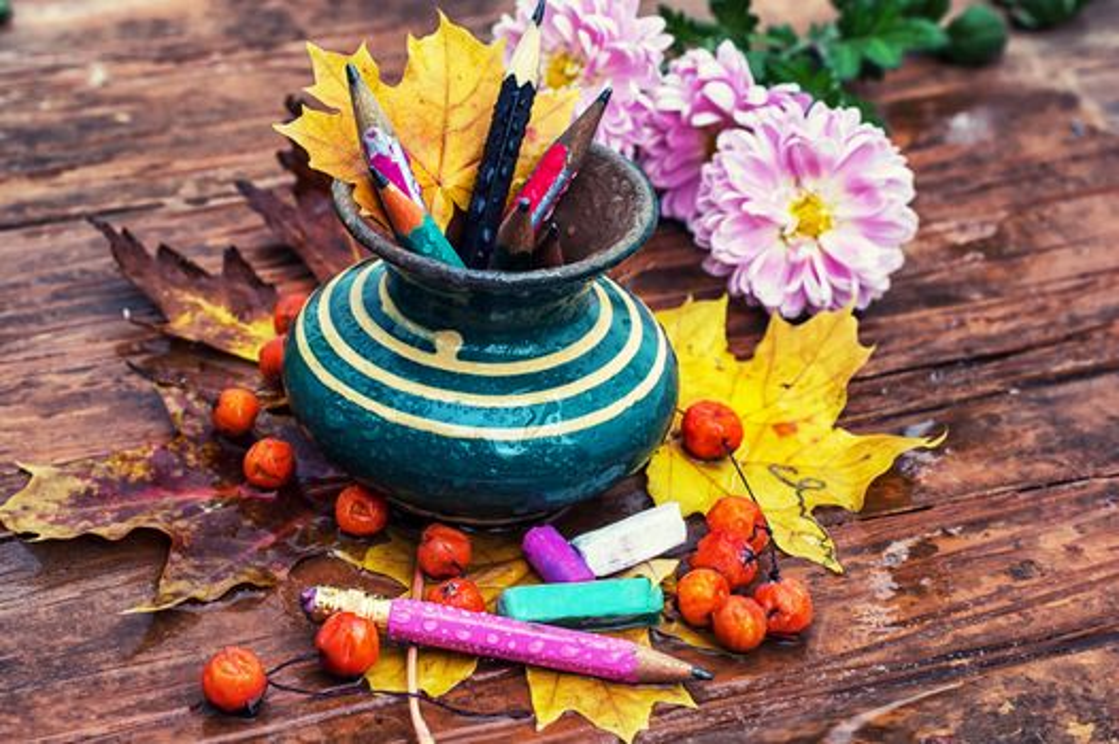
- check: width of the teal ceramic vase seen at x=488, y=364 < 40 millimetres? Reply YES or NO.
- NO.
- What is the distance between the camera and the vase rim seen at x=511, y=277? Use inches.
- 22 inches.
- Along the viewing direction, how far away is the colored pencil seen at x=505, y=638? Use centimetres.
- 58 centimetres.
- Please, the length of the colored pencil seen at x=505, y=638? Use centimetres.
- 11 centimetres.
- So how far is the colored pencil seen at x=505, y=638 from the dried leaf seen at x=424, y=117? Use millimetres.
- 146 millimetres.
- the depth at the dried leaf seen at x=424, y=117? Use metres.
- 0.62 metres.
